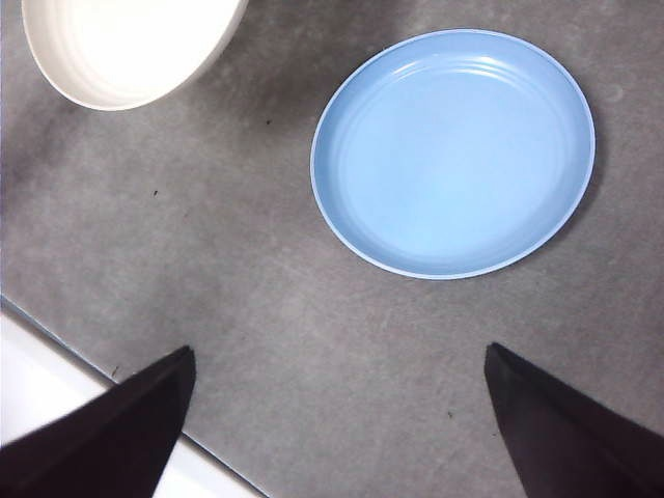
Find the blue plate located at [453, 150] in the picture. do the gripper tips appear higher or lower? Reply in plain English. In the picture, the gripper tips appear lower than the blue plate located at [453, 150].
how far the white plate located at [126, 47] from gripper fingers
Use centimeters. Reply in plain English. The fingertips are 34.3 cm from the white plate located at [126, 47].
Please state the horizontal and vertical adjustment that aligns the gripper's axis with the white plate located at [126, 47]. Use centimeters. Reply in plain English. In gripper coordinates, pointing the fingers straight at the white plate located at [126, 47] calls for a shift of 16.5 cm to the left and 8.5 cm up.
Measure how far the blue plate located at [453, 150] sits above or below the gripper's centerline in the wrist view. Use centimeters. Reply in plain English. About 1.2 cm up.
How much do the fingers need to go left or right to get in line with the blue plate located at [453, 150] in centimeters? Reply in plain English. Should be 8.6 cm to the right.
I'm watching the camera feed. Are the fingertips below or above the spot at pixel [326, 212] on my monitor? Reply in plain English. In the shot, the fingertips are below the spot at pixel [326, 212].
